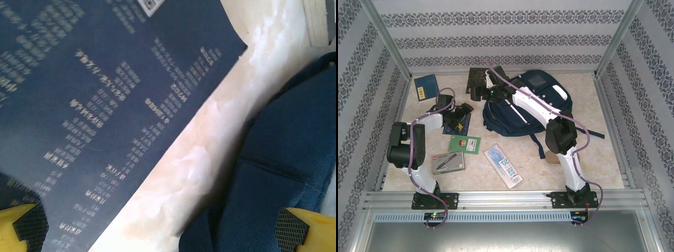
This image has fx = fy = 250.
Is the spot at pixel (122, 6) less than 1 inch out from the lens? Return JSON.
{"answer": false}
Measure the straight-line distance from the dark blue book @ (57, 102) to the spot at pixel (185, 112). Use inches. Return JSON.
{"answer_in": 2.5}
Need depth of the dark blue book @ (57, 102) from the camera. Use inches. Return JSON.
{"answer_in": 3.3}
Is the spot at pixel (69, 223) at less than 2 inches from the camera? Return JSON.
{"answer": false}
